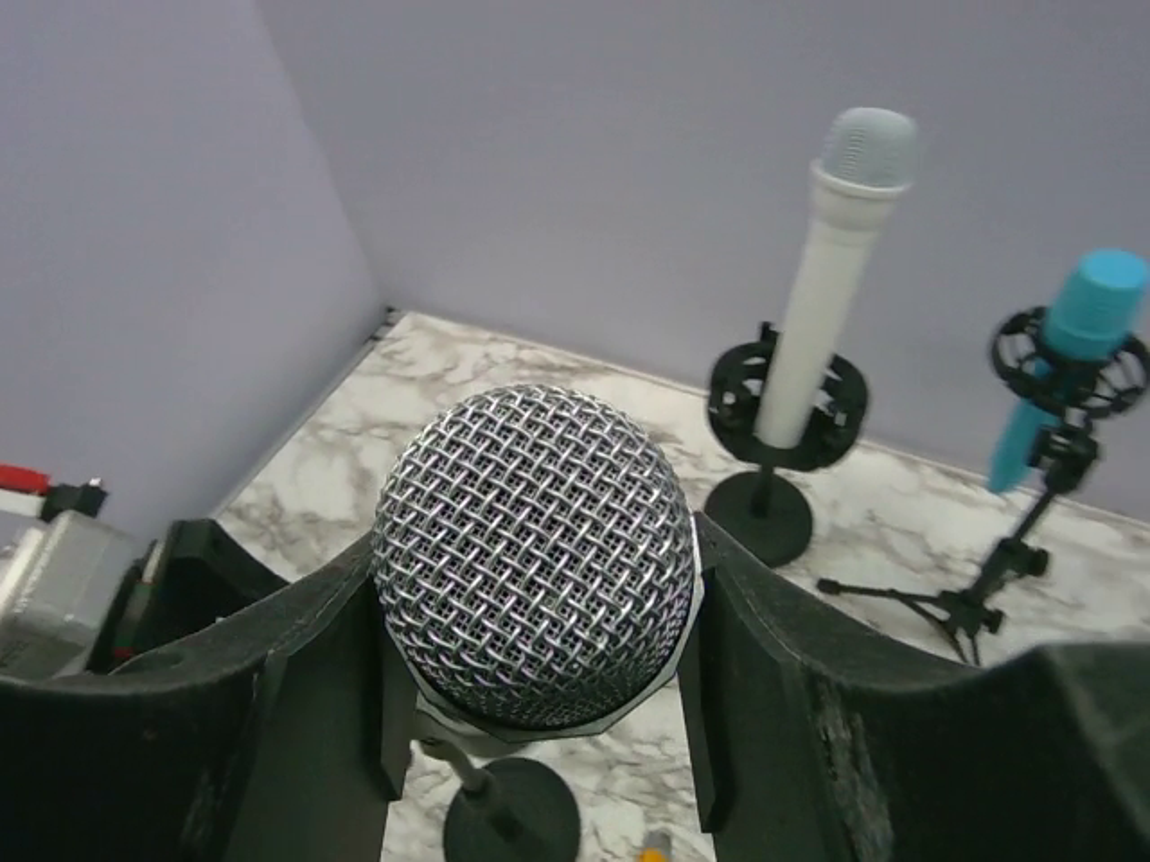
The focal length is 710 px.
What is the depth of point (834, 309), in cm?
41.4
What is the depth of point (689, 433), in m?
0.796
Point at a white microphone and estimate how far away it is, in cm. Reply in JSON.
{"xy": [865, 169], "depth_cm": 36.0}
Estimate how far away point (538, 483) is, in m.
0.092
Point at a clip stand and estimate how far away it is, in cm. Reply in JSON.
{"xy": [760, 507], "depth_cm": 68.6}
